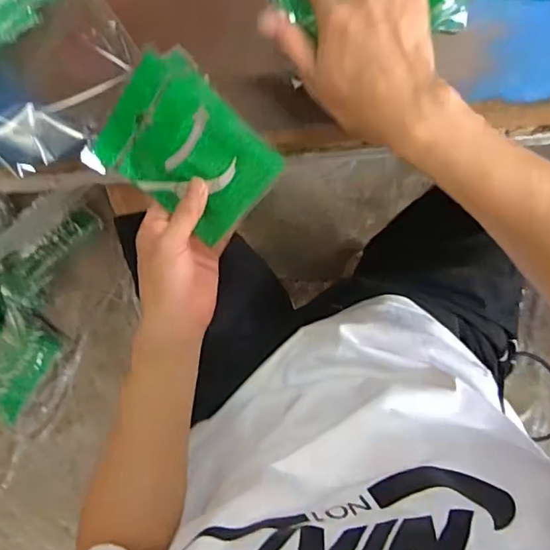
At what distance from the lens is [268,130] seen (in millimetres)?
445

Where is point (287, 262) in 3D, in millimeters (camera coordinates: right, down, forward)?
(33, -30, 1316)

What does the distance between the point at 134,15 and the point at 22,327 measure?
920 mm

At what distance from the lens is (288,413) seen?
1.552 feet

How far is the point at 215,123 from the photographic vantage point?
0.392 m

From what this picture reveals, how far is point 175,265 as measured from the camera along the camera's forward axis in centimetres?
41.2

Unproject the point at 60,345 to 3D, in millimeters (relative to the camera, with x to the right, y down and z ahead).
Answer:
(-526, 174, 1206)

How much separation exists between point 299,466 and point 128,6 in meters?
0.418

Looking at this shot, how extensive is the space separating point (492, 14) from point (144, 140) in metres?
0.302

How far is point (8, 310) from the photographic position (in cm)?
115.3

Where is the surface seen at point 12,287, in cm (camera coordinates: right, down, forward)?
(-61.3, 2.9, 115.1)

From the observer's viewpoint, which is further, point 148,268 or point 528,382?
point 528,382

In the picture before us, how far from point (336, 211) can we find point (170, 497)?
2.730 feet

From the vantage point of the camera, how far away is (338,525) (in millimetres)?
317

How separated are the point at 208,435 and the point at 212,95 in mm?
350

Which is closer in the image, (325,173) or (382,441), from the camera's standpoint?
(382,441)

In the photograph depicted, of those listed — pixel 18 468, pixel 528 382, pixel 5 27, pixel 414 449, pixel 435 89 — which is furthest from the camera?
pixel 18 468

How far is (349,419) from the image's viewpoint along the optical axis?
431 mm

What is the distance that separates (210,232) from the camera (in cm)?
43.7

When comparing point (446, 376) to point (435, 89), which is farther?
point (446, 376)

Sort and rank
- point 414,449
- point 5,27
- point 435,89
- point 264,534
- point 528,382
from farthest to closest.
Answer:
point 528,382 > point 5,27 > point 414,449 > point 435,89 > point 264,534

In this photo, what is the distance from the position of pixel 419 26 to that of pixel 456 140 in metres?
0.093

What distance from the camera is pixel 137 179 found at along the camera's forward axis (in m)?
0.432
